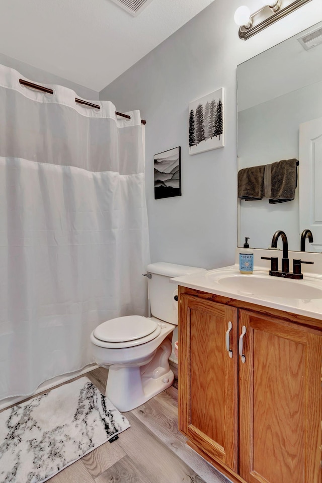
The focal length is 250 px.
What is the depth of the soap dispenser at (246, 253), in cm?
126.2
